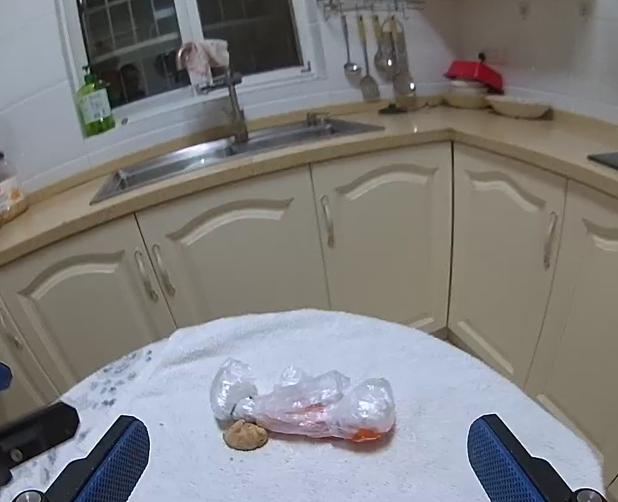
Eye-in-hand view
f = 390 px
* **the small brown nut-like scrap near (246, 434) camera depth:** 0.27 metres
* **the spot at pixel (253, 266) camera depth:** 0.93 metres
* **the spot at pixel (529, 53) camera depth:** 1.12 metres
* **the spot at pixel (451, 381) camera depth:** 0.30 metres
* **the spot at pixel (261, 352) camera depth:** 0.37 metres
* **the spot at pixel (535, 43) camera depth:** 1.07 metres
